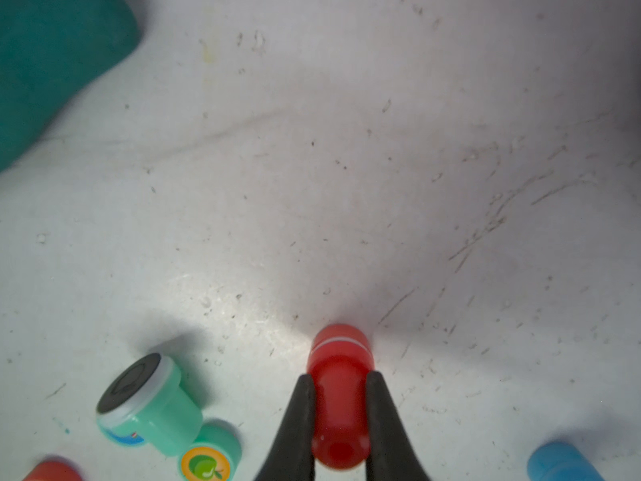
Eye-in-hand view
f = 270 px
Prompt: Is it more than 2 inches from the camera to the spot at column 194, row 39? (Y/N)
Response: Y

Prompt: I'd like the distance from the camera to the red stamp at column 338, row 357. Use a full sentence.
Response: The range from the camera to the red stamp at column 338, row 357 is 4 inches.

Prompt: how far away is the spot at column 631, row 342 from the red stamp at column 338, row 357
Use a full sentence.
Response: In the real scene, the red stamp at column 338, row 357 and the spot at column 631, row 342 are separated by 5 inches, point to point.

Prompt: Please estimate how far the spot at column 580, row 136 lies from the spot at column 322, row 33. Use a full sentence.
Response: A string stretched from the spot at column 580, row 136 to the spot at column 322, row 33 would measure 4 inches.

